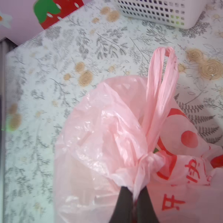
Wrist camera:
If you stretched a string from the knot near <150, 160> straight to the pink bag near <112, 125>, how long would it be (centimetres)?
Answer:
approx. 4.3 centimeters
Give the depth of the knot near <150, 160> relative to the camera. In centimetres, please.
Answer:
approx. 8.2 centimeters
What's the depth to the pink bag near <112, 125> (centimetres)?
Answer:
approx. 11.1 centimeters
